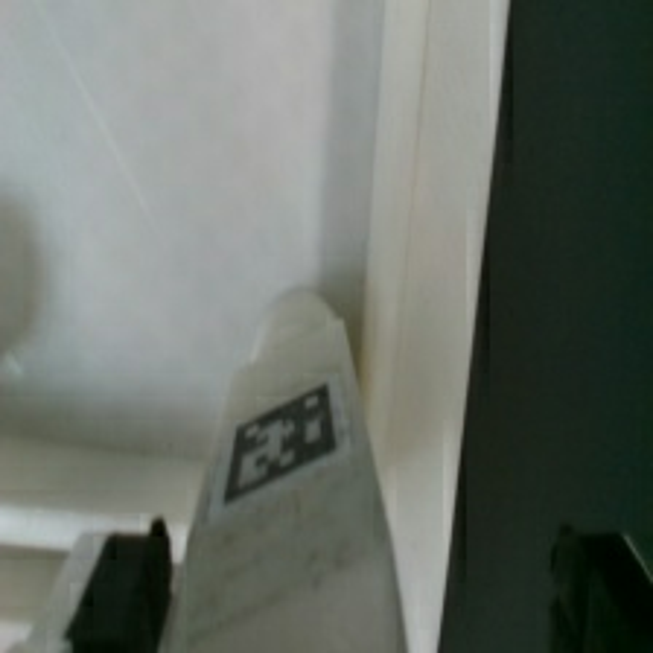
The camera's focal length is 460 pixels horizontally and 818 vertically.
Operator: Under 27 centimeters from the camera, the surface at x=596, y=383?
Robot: yep
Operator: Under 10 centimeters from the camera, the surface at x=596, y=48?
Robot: nope
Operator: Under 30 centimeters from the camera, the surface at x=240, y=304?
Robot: yep
